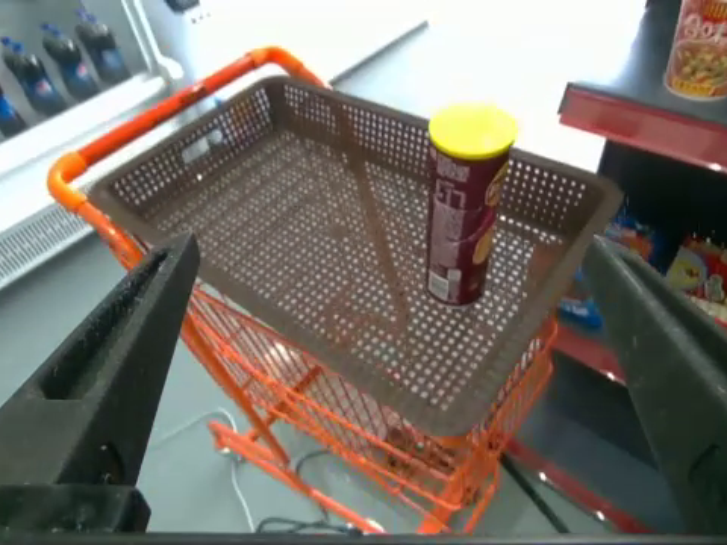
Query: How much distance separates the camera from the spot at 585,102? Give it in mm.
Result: Around 582 mm
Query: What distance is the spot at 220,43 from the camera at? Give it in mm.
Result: Around 1610 mm
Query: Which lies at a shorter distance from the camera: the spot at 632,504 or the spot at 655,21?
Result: The spot at 655,21
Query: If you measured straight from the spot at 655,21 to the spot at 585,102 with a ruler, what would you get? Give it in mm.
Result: Around 189 mm
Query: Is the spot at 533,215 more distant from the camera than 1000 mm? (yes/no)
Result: No
